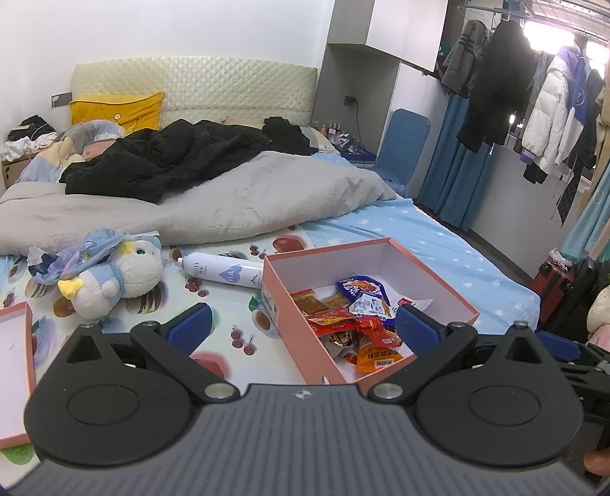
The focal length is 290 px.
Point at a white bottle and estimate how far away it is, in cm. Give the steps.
Position in the image: (221, 271)
Endpoints: (216, 282), (222, 255)
Span in pixels = sqrt((222 - 216)**2 + (282 - 255)**2) = 28 px
Physical span ~ 6.1 cm
Depth = focal length * physical span / span in pixels = 290 * 6.1 / 28 = 63.2 cm
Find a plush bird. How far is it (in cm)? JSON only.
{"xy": [114, 278], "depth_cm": 46.0}
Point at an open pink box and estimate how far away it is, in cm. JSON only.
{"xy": [281, 309], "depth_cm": 50.4}
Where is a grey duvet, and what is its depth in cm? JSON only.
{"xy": [229, 206], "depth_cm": 78.7}
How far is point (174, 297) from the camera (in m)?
0.563
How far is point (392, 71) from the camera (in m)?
1.815
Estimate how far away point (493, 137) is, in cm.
135.4
